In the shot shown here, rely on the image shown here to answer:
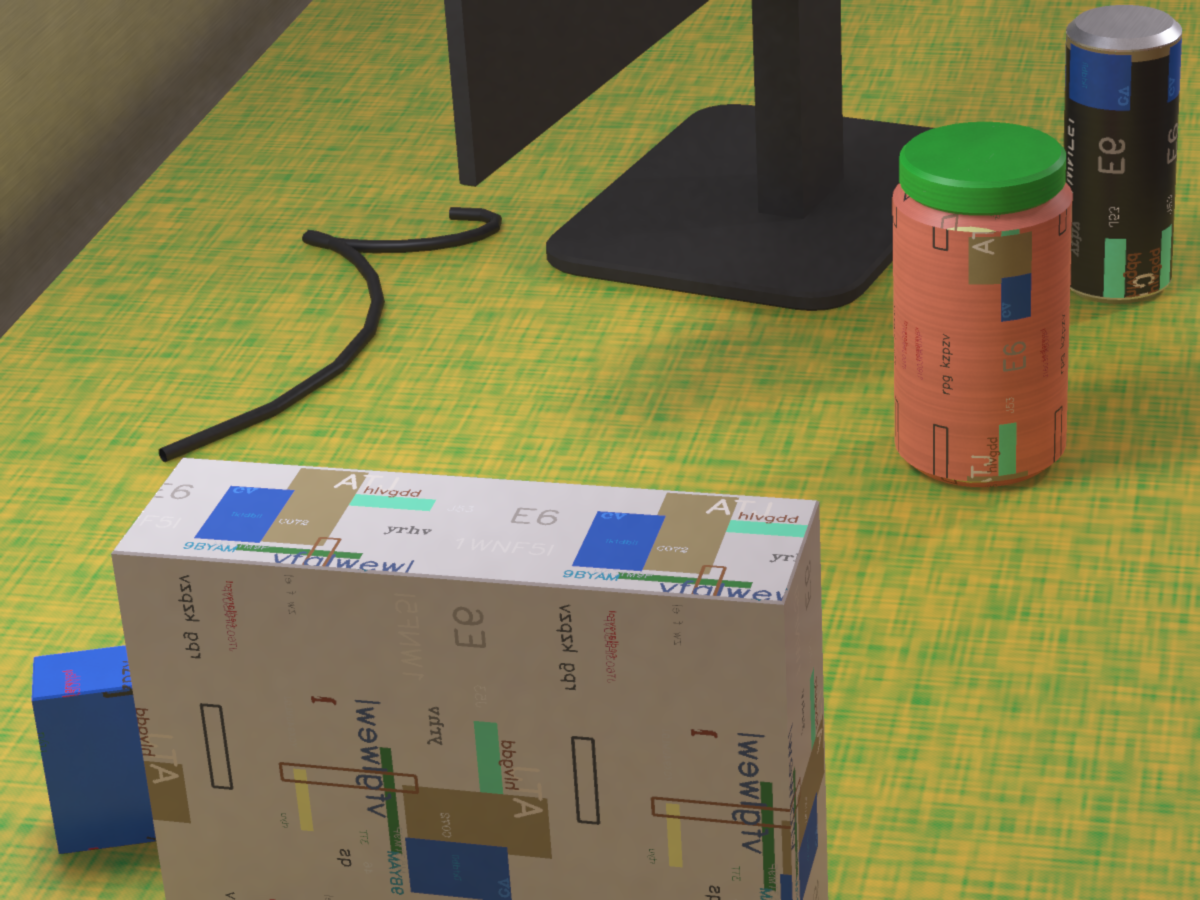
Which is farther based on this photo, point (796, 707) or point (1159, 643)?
point (1159, 643)

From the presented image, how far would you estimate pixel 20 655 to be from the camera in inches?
45.19

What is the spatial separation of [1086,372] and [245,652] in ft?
1.770

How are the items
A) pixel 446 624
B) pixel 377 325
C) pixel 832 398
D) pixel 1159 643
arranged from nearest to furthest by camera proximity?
1. pixel 446 624
2. pixel 1159 643
3. pixel 832 398
4. pixel 377 325

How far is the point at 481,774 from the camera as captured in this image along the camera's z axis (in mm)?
902

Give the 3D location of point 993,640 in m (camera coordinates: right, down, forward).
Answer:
(0.153, 0.074, 1.117)

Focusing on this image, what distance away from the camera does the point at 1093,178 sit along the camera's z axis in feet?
4.411

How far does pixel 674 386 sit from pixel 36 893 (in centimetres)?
43.4

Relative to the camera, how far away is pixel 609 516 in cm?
89.6

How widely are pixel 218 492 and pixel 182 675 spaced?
0.060 meters

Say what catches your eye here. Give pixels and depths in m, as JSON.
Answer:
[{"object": "jar", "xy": [981, 303], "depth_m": 1.177}]

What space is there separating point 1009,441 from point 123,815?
0.411 metres

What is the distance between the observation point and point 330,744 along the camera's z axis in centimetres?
91.0

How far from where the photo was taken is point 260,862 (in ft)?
3.085

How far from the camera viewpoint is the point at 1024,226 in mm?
1164

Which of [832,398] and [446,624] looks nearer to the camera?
[446,624]

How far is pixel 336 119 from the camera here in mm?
1643

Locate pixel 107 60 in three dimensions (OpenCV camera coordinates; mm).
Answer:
(-276, -218, 1610)
